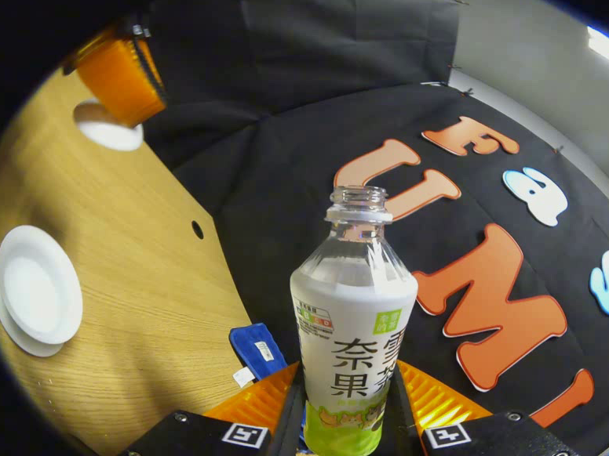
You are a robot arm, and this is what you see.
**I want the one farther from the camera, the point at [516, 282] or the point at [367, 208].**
the point at [516, 282]

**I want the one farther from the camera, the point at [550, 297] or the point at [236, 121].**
the point at [236, 121]

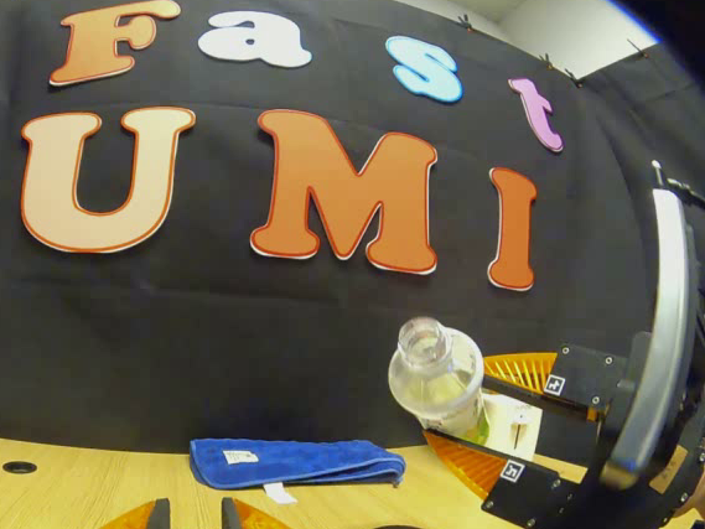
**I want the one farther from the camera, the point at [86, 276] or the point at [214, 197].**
the point at [214, 197]

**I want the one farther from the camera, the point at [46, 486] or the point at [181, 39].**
the point at [181, 39]

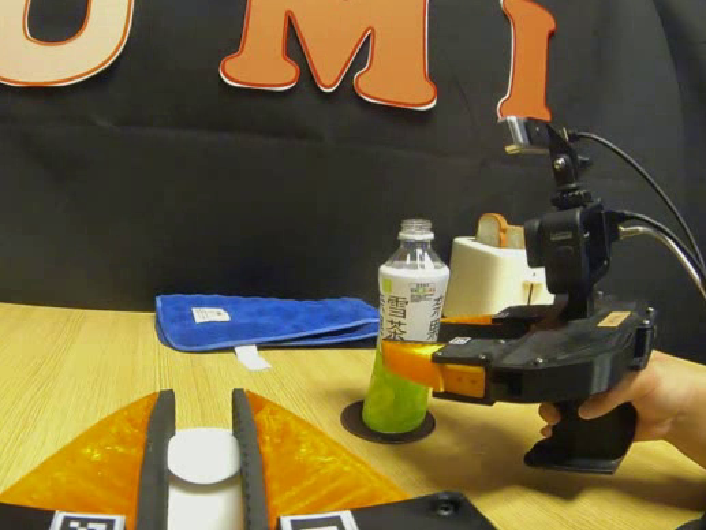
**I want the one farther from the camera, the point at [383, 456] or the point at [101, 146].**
the point at [101, 146]

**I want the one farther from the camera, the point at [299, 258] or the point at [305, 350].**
the point at [299, 258]

